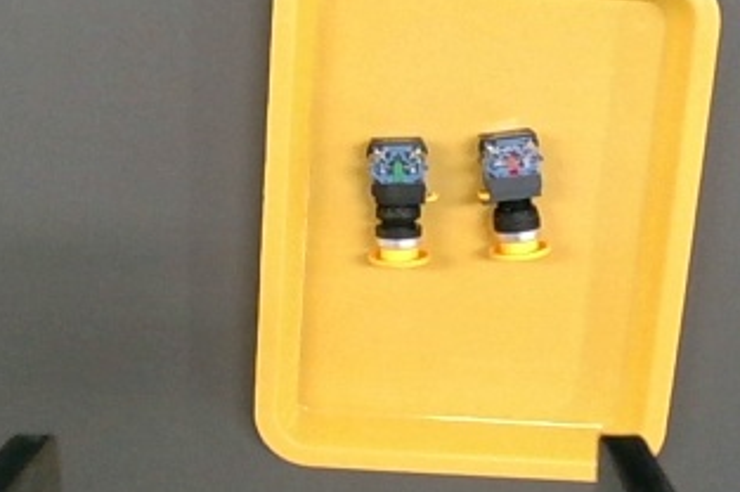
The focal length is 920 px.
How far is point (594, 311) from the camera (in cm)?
60.3
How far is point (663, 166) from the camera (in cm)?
57.5
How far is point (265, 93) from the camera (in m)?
0.578
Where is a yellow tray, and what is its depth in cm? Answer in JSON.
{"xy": [466, 365], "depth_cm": 60.9}
